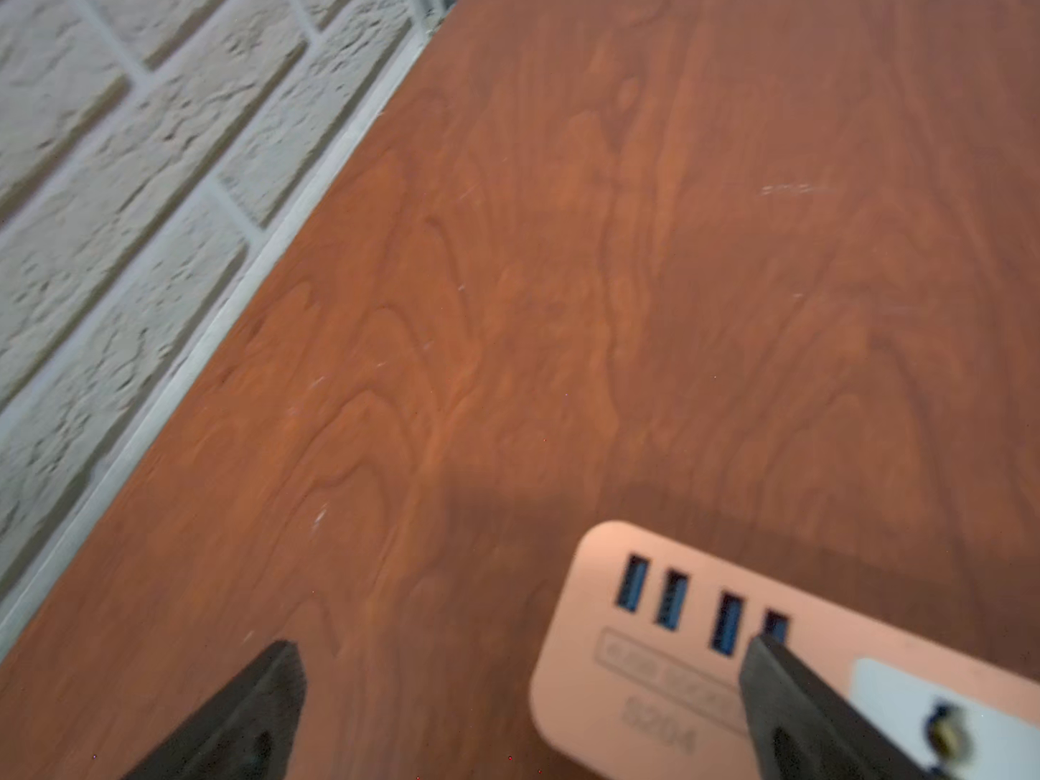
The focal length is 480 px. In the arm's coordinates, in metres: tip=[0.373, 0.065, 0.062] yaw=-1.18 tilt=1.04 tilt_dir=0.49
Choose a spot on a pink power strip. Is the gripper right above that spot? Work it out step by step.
Pink power strip: pixel (668, 680)
Where the gripper would land: (544, 659)
Offset right in the image: about 0.027 m
Offset up in the image: about -0.005 m
Image right, in the arm's axes = (cos(yaw), sin(yaw)) = (cos(-1.18), sin(-1.18)) = (0.381, -0.925)
Image up, in the arm's axes = (-sin(yaw), cos(yaw)) = (0.925, 0.381)
Move = offset right * image right + offset up * image up = 0.027 * (0.381, -0.925) + (-0.005) * (0.925, 0.381) = (0.006, -0.027) m
Target = tip + move = (0.373, 0.065) + (0.006, -0.027) = (0.379, 0.038) m
Distance to move = sqrt(0.006^2 + (-0.027)^2) = 0.028 m
Lined up (within 0.02 m)? 0.028 >= 0.02, so no
